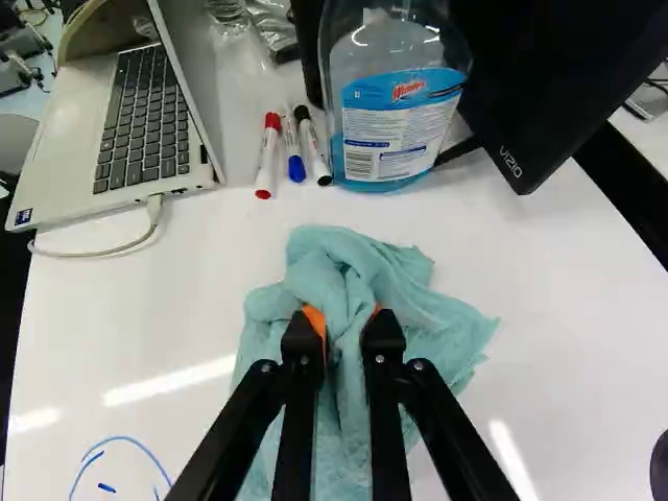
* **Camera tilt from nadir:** 26°
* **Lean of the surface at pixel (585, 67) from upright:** 0°
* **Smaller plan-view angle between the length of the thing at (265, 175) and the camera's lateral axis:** 90°
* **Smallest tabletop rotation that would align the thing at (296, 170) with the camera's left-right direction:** 80°
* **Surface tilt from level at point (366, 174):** 89°
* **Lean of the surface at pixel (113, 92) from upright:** 89°
